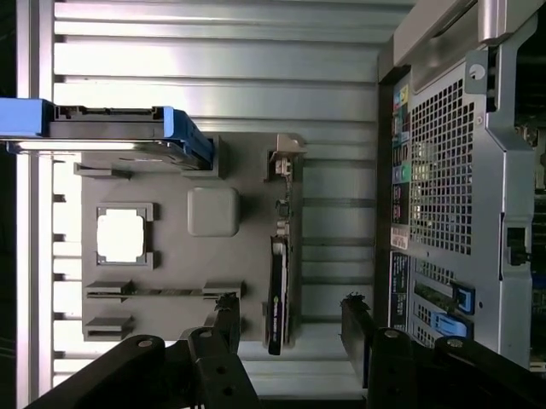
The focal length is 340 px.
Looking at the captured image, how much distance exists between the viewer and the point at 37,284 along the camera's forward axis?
34.0cm

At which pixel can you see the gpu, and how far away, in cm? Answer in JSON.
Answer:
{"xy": [279, 282], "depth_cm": 26.1}

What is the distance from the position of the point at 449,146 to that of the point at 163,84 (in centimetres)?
26.9

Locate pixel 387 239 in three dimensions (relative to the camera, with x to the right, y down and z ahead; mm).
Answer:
(113, 30, 327)

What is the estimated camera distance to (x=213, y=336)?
0.342 ft

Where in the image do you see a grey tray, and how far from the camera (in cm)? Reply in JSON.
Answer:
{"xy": [171, 256], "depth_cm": 33.4}

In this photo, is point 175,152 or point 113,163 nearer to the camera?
point 175,152

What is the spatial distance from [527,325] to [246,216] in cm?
23.3

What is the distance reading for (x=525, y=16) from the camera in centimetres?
17.5

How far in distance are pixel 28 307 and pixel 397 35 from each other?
0.44 metres

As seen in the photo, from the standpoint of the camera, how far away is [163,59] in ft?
1.11

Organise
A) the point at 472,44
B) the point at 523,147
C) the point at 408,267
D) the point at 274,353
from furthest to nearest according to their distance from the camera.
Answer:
the point at 408,267 → the point at 274,353 → the point at 472,44 → the point at 523,147

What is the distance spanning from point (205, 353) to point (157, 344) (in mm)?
15

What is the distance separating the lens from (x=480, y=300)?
190mm

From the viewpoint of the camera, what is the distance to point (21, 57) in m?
0.34

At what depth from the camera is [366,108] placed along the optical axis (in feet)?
1.11

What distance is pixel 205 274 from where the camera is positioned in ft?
1.10

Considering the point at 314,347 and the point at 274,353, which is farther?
the point at 314,347

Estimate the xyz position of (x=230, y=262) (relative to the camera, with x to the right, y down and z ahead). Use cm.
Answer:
(-4.1, 5.3, 33.6)
